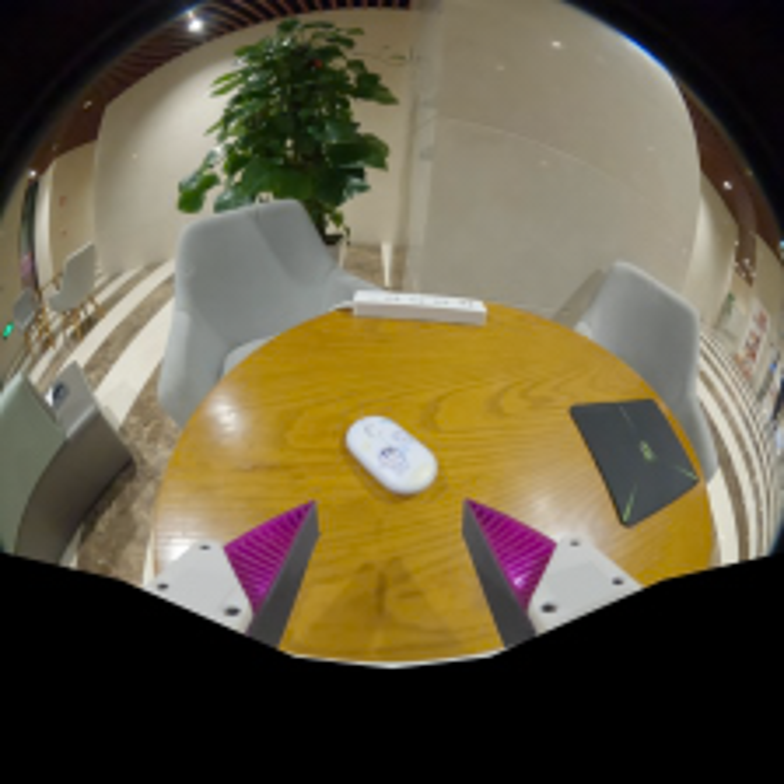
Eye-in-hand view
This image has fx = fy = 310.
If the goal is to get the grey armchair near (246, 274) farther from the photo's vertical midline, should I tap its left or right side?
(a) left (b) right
b

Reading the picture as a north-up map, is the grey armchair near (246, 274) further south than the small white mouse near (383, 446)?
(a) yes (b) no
b

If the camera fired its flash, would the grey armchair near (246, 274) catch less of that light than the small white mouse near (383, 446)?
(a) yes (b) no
a

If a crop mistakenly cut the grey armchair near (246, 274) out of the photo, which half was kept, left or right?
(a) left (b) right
b

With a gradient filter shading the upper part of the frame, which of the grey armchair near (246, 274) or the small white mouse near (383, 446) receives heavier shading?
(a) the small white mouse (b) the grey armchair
b

